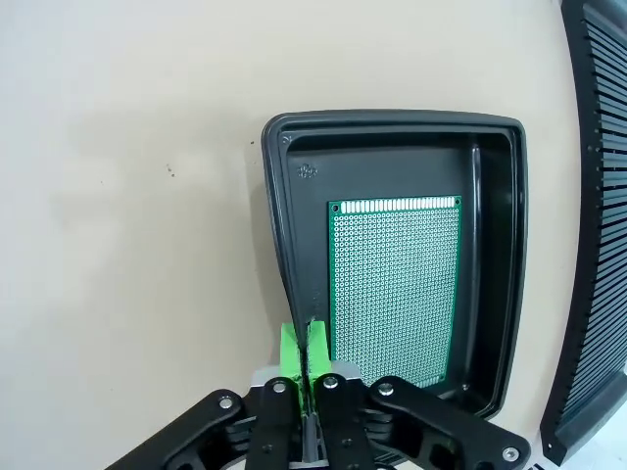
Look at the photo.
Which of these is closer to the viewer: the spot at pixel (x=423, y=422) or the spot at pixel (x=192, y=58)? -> The closer one is the spot at pixel (x=423, y=422).
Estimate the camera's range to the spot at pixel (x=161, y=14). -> About 12.3 centimeters.
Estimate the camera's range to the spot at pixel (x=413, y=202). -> Somewhere near 17.5 centimeters.
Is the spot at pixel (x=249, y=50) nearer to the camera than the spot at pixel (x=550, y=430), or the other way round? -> The spot at pixel (x=249, y=50), it seems.
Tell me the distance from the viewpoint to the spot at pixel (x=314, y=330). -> Looks like 13.9 centimeters.
